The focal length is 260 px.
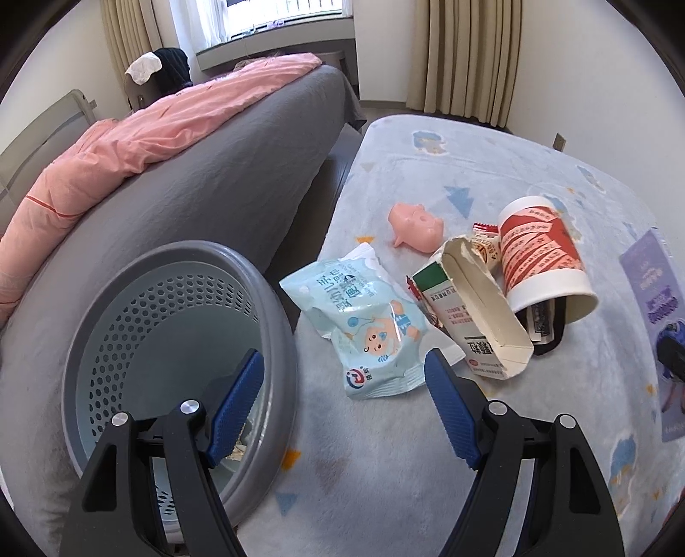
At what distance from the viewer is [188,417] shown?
0.064 metres

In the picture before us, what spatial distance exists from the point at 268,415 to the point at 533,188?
0.382 m

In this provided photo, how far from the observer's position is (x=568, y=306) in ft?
0.444

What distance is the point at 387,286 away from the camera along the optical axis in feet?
0.531

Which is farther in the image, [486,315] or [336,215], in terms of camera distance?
[336,215]

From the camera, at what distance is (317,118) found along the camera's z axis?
64.8 centimetres

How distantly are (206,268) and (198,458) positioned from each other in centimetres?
20.7

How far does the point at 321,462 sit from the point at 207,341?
0.267m

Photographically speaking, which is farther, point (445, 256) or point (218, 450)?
point (445, 256)

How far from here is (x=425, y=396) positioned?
0.148 m

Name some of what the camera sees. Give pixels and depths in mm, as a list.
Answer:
- tipped red-and-white paper cup [544,253]: 121 mm
- pink toy pig [415,225]: 193 mm
- grey waste basket [274,326]: 161 mm
- light blue snack bag [364,334]: 151 mm
- pale blue rug [428,450]: 129 mm
- torn milk carton [475,313]: 124 mm

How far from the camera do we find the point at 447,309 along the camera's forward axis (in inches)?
5.55

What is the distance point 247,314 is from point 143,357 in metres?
0.168

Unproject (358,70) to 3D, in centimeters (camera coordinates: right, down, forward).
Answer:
(9.8, -155.2, 135.6)

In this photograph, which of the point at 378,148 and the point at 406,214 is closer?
the point at 406,214

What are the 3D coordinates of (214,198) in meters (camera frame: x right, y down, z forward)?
(-0.200, -0.145, 0.355)

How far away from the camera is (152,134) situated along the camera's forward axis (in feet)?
0.978

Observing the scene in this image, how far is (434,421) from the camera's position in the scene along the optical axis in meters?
0.139
